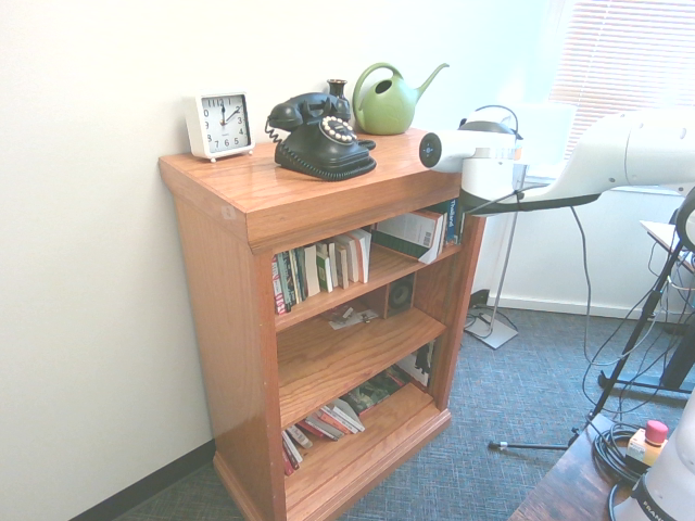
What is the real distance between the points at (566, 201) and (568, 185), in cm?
2.9
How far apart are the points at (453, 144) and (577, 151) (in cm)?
22.1
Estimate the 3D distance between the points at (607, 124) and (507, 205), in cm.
20.6
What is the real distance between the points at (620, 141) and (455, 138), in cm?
28.3
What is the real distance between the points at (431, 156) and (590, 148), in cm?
28.2
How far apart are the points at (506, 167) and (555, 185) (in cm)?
11.3
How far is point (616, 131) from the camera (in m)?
0.633
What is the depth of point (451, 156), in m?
0.840
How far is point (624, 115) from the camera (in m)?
0.639
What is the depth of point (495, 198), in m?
0.816
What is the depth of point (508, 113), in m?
0.954
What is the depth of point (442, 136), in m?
0.836
